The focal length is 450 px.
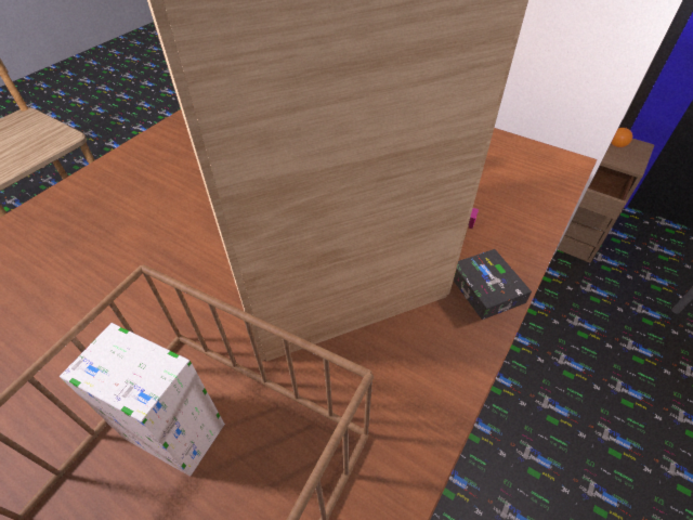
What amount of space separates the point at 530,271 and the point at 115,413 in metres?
0.588

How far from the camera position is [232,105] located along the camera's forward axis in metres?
0.334

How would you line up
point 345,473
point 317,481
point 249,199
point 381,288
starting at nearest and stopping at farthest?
point 317,481 < point 249,199 < point 345,473 < point 381,288

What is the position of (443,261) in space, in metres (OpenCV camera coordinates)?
(0.129, 0.002, 0.598)

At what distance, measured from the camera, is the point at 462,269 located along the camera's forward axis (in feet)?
2.189

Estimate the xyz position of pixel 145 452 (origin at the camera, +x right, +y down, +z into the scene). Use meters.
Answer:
(-0.234, 0.224, 0.525)

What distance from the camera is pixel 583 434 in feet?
4.760

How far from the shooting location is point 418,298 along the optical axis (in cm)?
64.1

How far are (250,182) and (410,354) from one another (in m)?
0.338

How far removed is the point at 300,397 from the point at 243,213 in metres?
0.261

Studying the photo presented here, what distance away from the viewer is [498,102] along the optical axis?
0.440 m

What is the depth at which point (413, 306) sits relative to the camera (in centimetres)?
65.0

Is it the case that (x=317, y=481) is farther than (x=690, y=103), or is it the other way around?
(x=690, y=103)

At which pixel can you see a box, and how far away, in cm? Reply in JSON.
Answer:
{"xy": [147, 397], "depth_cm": 40.3}

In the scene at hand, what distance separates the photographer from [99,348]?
0.437 m

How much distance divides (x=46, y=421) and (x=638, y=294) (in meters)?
2.003

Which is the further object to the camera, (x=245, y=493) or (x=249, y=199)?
(x=245, y=493)

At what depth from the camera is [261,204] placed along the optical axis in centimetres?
41.0
